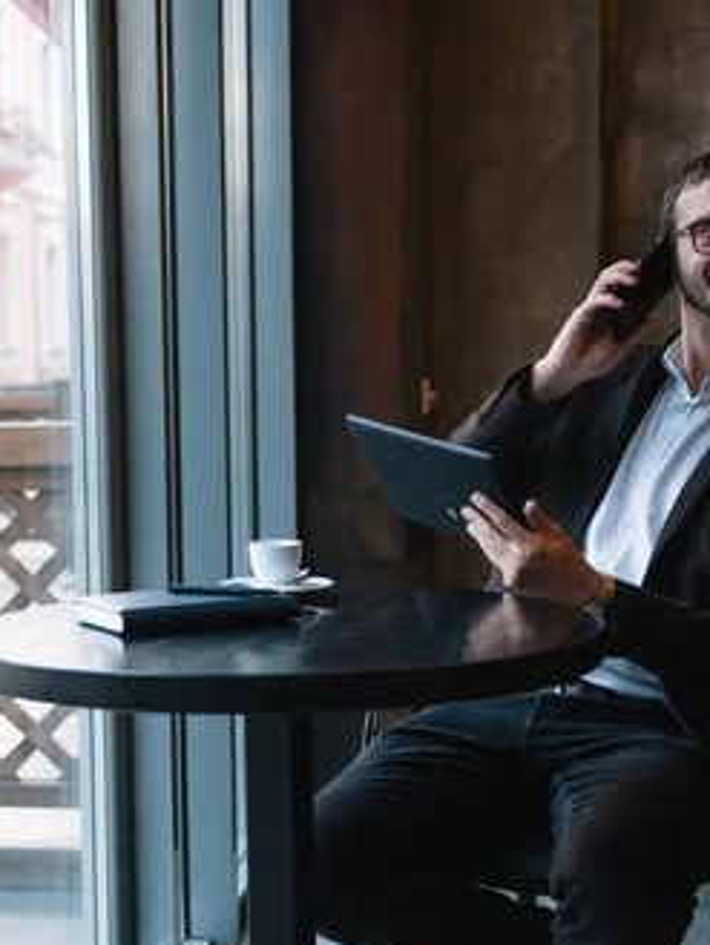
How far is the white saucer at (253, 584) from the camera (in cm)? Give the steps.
Edges: (219, 586), (334, 582)
Real size parallel to the image plane ≈ 12.8 cm
Apparent size = √((334 − 219)² + (586 − 582)²) = 115 px
Focal length ≈ 1750 px
Distance from the camera = focal length × real size / apparent size = 1750 × 12.8 / 115 = 194.8 cm
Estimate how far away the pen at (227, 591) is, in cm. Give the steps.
Edges: (166, 589), (281, 592)
Real size parallel to the image plane ≈ 11.9 cm
Apparent size = √((281 − 166)² + (592 − 589)²) = 115 px
Distance from the camera = focal length × real size / apparent size = 1750 × 11.9 / 115 = 181.1 cm
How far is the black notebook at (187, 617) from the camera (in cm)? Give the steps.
Edges: (77, 620), (300, 602)
Real size parallel to the image plane ≈ 21.8 cm
Apparent size = √((300 − 77)² + (620 − 602)²) = 224 px
Distance from the camera = focal length × real size / apparent size = 1750 × 21.8 / 224 = 170.3 cm
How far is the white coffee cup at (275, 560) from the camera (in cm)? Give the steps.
Edges: (248, 560), (302, 560)
Real size parallel to the image plane ≈ 5.9 cm
Apparent size = 302 − 248 = 54 px
Distance from the camera = focal length × real size / apparent size = 1750 × 5.9 / 54 = 191.2 cm
